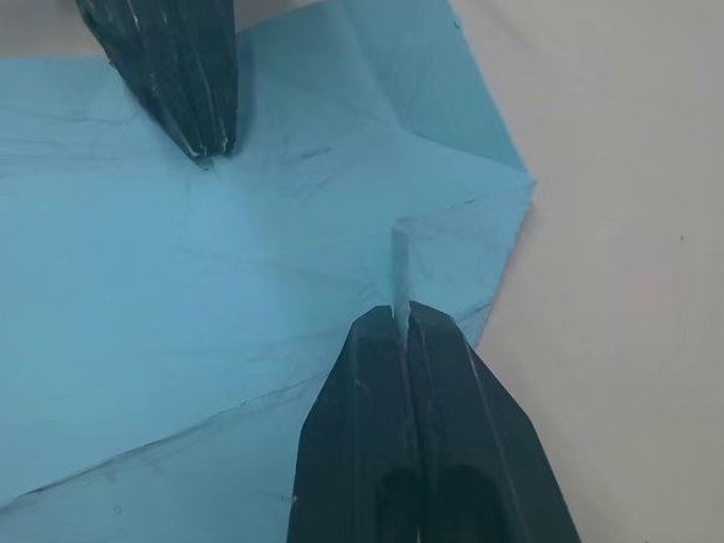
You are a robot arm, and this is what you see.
[request] From where this photo was taken, how far away is the spot at pixel (182, 14), in cm?
[reply] 9.9
[request] Nearer to camera: the spot at pixel (240, 365), or the spot at pixel (438, 73)?
[reply] spot at pixel (240, 365)
[request] The spot at pixel (316, 26) farther than the spot at pixel (409, 338) by, in cm?
[reply] 5.3
[request] The spot at pixel (165, 137) to the spot at pixel (409, 338), how far, in cm?
[reply] 7.8
[request] Give me the depth of the spot at pixel (402, 98). I need it in cm.
[reply] 12.2
[request] What depth does the camera see the spot at pixel (165, 137) at, in cm?
[reply] 11.4
[request] Please give distance of the spot at pixel (240, 365) from the spot at pixel (438, 73). I need it in cm.
[reply] 8.7
